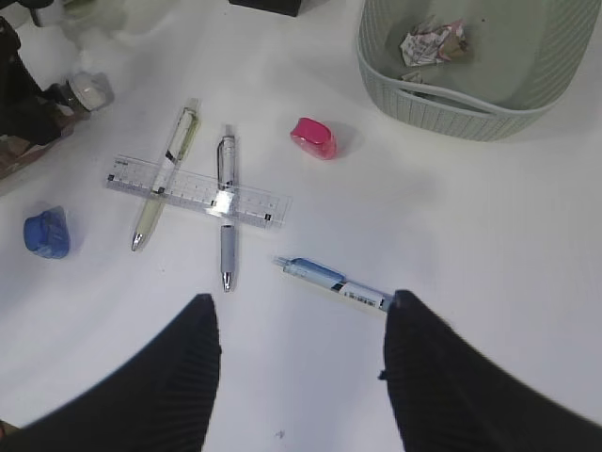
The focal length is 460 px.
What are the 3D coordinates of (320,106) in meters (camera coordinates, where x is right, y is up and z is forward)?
(0.016, 0.092, 0.419)

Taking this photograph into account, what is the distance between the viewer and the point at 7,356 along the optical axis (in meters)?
0.406

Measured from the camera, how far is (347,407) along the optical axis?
35.7cm

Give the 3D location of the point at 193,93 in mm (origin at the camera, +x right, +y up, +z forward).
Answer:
(-104, 109, 440)

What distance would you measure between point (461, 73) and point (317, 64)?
0.128 m

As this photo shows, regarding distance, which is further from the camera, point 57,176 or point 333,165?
point 57,176

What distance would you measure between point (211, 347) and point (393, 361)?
1.69 inches

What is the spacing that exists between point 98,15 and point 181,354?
0.486 m

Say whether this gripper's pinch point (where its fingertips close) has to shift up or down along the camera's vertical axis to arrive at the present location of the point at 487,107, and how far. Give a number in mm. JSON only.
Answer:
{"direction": "up", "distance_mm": 90}

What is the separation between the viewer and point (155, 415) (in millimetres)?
72

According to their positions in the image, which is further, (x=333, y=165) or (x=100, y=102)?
(x=100, y=102)

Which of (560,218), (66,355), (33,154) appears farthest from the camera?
(33,154)

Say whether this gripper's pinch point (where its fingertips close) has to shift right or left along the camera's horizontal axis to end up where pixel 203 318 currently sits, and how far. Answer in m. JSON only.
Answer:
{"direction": "left", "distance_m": 0.021}

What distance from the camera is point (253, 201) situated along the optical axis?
404 mm

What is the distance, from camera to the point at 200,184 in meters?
0.414

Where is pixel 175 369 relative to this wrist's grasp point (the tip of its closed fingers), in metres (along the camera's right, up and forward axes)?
(-0.022, -0.003, -0.038)

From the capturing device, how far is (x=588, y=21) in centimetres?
31.7

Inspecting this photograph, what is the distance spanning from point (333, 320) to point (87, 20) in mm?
387

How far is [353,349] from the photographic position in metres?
0.366

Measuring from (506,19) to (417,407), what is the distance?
407mm

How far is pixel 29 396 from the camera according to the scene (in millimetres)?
394

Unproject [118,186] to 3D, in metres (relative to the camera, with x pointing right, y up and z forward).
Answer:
(-0.168, 0.020, 0.424)

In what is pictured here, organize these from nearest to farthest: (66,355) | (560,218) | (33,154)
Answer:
(560,218) → (66,355) → (33,154)

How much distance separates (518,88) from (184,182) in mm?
300

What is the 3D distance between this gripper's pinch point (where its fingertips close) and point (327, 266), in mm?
265

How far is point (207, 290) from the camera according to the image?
0.394m
